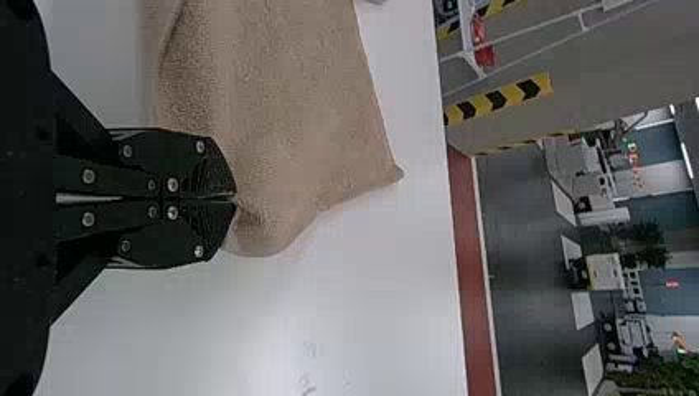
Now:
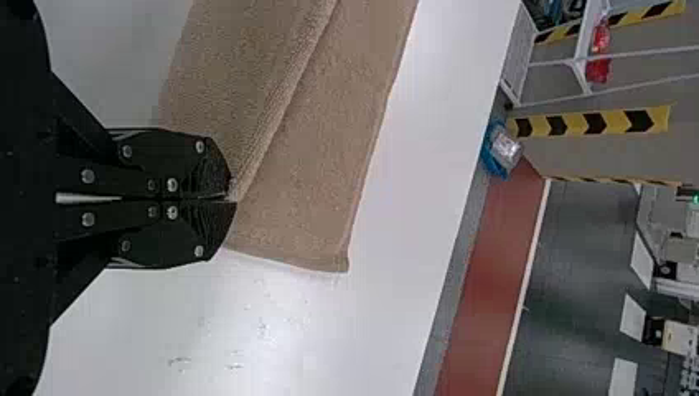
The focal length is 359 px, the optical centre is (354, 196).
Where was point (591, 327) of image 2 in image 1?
[545, 274]
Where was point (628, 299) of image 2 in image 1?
[564, 239]
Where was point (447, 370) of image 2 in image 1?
hidden
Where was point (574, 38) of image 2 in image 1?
[457, 34]
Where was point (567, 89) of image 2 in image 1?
[466, 77]
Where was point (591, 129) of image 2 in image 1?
[495, 105]
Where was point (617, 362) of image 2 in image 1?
[573, 296]
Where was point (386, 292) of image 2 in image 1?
[425, 285]
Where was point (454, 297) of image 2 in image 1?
hidden
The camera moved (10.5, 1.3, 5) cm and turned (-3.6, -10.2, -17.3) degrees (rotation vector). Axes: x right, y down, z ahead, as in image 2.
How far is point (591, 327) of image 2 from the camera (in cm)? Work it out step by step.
In image 1: (545, 274)
Lens distortion: small
With the camera's turn undone = (545, 274) rotated by (3.6, 10.2, 17.3) degrees = (598, 327)
Disparity in x = 598 - 591 = 7 px, too small to triangulate
Depth ≈ 410.9 cm
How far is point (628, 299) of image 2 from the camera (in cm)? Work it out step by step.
In image 1: (564, 239)
Lens distortion: small
With the camera's turn undone = (564, 239) rotated by (3.6, 10.2, 17.3) degrees = (634, 298)
Disparity in x = 634 - 628 = 6 px, too small to triangulate
Depth ≈ 534.6 cm
